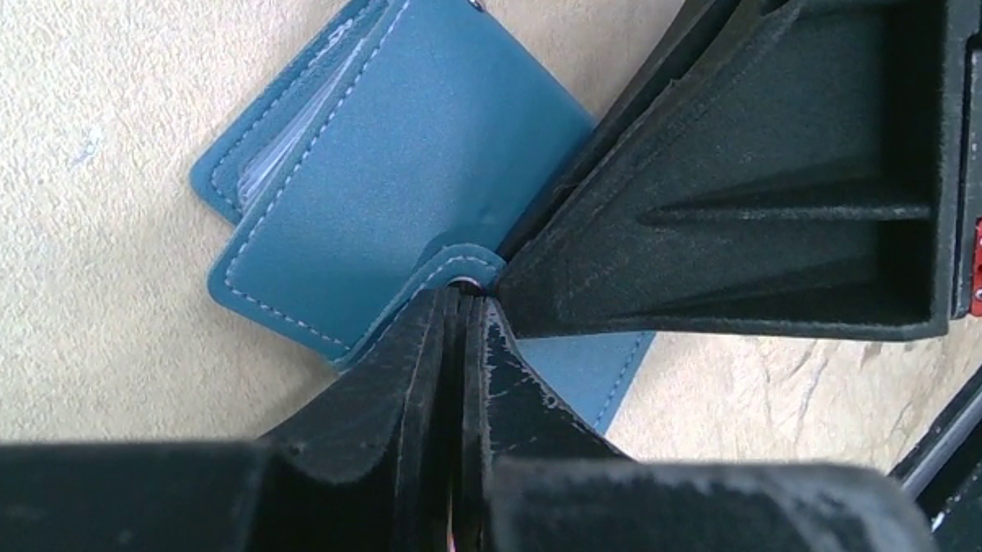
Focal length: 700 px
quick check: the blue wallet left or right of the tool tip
Left.

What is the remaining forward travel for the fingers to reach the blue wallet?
1.9 cm.

